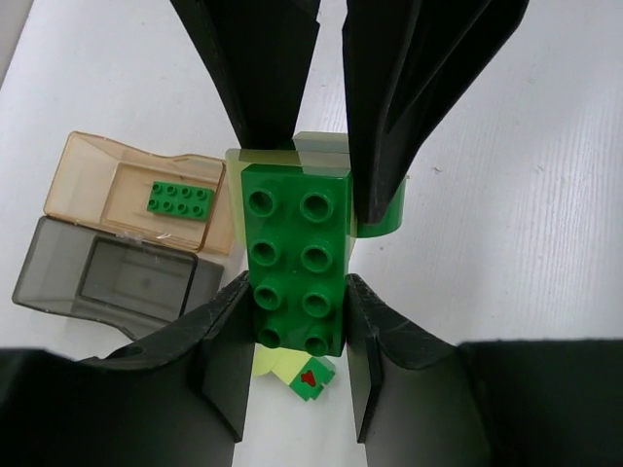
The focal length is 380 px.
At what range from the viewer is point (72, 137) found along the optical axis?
342mm

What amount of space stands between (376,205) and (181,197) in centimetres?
29.5

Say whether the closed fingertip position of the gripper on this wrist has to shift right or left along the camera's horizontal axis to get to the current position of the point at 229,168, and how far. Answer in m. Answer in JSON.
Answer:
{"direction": "left", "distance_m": 0.022}

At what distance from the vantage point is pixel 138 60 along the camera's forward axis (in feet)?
1.389

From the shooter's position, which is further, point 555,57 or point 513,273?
point 555,57

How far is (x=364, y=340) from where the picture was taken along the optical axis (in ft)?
0.269

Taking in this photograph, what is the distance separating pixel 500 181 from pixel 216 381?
324 millimetres

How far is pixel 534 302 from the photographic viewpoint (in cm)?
31.5

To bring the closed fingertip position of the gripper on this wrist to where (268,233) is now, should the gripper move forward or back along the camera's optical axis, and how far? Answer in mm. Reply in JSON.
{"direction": "back", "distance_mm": 35}

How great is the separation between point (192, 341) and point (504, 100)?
36.6 cm

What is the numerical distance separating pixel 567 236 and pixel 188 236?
34.3 cm

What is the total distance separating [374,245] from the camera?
1.130ft

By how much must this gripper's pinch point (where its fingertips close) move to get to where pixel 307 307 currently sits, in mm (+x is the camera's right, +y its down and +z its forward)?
(4, 5, -31)

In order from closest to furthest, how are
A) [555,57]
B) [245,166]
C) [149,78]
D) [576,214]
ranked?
[245,166], [576,214], [555,57], [149,78]

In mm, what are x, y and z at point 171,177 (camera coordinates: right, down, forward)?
(-145, -63, 387)

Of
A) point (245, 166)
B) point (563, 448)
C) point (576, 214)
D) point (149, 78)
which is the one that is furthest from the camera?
point (149, 78)

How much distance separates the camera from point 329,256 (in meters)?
0.110

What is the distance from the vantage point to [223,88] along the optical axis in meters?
0.118

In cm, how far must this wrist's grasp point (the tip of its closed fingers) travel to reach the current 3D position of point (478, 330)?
22.9

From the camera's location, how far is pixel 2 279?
1.320ft

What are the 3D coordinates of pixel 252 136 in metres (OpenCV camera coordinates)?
(-0.021, -0.035, 0.129)

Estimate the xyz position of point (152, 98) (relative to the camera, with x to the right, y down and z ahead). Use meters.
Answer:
(-0.176, -0.153, 0.411)

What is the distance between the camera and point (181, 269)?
14.57 inches

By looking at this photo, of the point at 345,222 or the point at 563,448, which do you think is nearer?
the point at 563,448

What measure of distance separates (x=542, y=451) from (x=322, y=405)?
0.326 m

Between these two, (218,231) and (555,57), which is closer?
(218,231)

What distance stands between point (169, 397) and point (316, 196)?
0.064 metres
